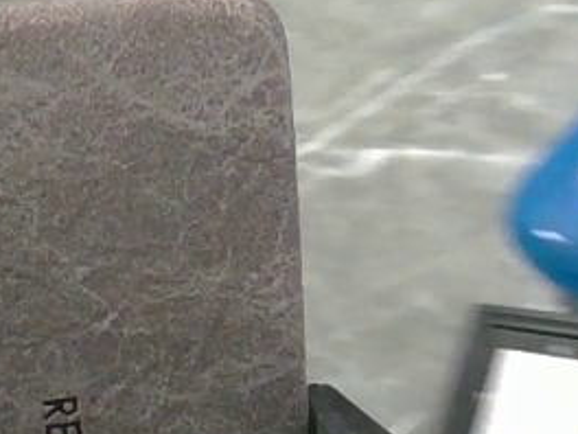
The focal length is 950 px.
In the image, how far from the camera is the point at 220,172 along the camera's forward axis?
0.382 ft

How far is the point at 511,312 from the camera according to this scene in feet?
1.143

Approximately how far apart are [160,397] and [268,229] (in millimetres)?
25

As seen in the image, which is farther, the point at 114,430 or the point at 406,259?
the point at 406,259

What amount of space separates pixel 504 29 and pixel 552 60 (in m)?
0.031

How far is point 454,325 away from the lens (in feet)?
1.248

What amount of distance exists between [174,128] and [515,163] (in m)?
0.303

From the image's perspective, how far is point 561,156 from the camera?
1.149ft

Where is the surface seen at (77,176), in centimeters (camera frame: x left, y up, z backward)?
(2.5, 0.5, -11.2)

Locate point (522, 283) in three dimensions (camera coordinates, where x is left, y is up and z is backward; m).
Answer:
(-0.085, -0.026, -0.375)

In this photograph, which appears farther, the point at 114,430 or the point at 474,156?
the point at 474,156

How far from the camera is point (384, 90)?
454 millimetres

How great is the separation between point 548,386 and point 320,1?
9.99 inches

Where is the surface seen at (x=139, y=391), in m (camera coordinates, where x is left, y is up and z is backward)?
(0.019, -0.022, -0.117)

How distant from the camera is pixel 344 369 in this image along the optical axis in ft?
1.299

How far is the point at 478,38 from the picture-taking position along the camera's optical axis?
17.32 inches

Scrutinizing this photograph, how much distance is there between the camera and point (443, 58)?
44.6 centimetres

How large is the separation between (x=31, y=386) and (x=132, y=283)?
1.8 centimetres

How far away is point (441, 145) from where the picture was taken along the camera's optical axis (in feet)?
1.387
